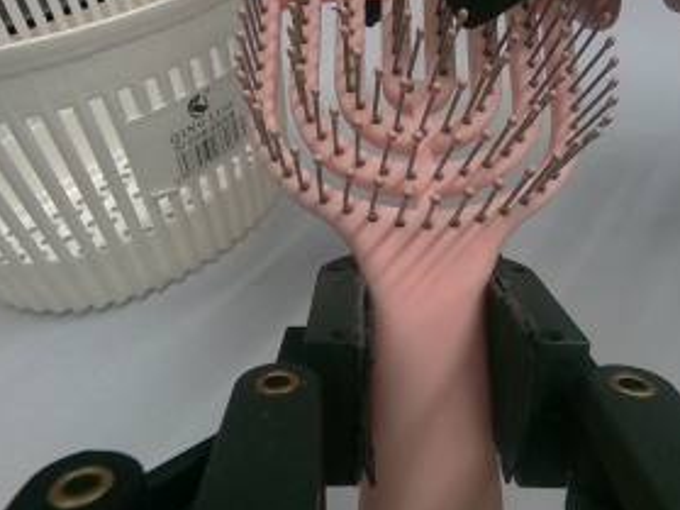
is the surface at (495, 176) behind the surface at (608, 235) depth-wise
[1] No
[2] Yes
[1]
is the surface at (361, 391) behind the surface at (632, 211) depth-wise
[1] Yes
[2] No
[2]
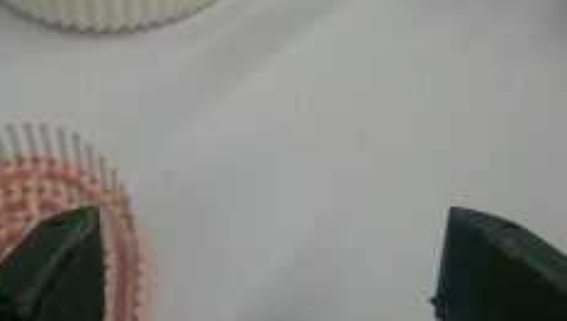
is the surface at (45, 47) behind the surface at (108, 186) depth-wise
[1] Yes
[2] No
[1]
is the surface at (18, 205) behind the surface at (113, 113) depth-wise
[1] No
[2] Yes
[1]
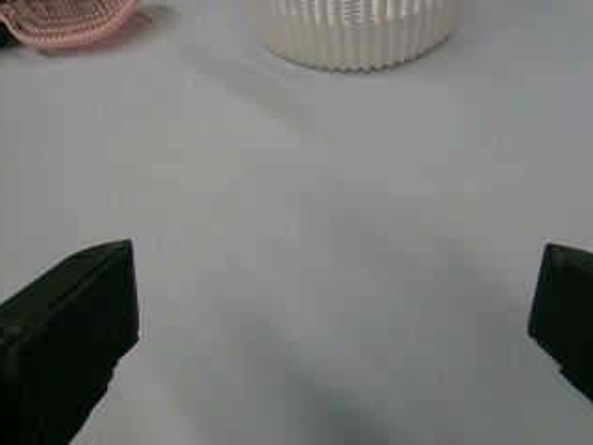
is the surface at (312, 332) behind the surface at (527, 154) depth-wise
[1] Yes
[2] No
[2]
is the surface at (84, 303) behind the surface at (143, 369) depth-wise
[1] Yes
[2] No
[2]
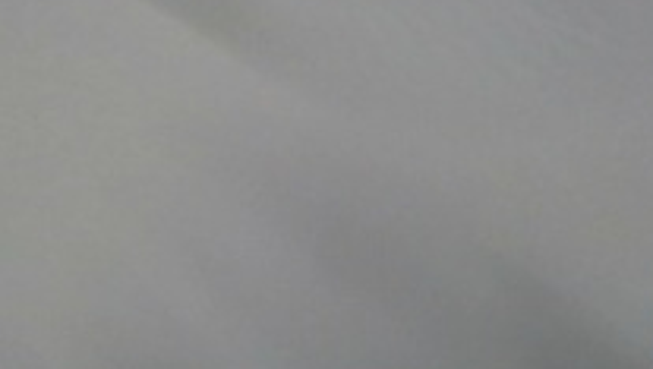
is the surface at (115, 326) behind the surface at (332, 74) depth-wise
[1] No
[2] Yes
[1]
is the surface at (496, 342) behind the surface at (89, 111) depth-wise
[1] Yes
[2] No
[2]
